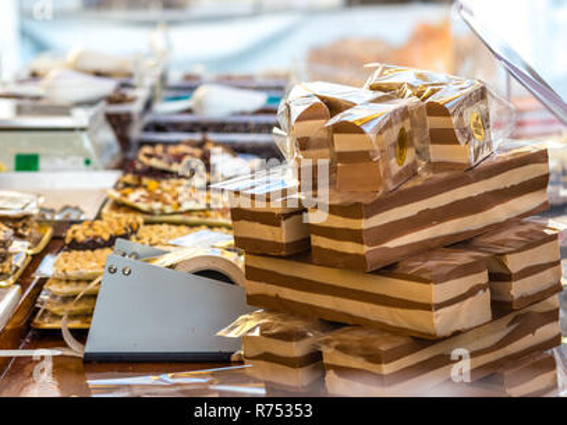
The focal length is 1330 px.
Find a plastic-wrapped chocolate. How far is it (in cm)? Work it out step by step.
Location: (428, 211)
Edges: (311, 244), (548, 177)
Apparent size = √((548 - 311)² + (244 - 177)²) = 246 px
Actual size ≈ 21.7 cm
Distance from the camera = focal length · actual size / apparent size = 1330 · 21.7 / 246 = 117.3 cm
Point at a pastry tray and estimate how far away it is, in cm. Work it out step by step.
Location: (172, 218)
Edges: (102, 208), (230, 225)
Apparent size = √((230 - 102)² + (225 - 208)²) = 129 px
Actual size ≈ 18.0 cm
Distance from the camera = focal length · actual size / apparent size = 1330 · 18.0 / 129 = 185.6 cm
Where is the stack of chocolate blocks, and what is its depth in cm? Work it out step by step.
Location: (413, 279)
Edges: (251, 304), (557, 254)
Apparent size = √((557 - 251)² + (304 - 254)²) = 310 px
Actual size ≈ 27.6 cm
Distance from the camera = focal length · actual size / apparent size = 1330 · 27.6 / 310 = 118.4 cm
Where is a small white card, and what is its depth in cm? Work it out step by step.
Location: (201, 238)
Edges: (169, 243), (231, 236)
Apparent size = √((231 - 169)² + (243 - 236)²) = 62 px
Actual size ≈ 7.8 cm
Distance from the camera = focal length · actual size / apparent size = 1330 · 7.8 / 62 = 167.3 cm
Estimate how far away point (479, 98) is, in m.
1.217
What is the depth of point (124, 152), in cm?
239.6
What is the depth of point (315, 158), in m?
1.177
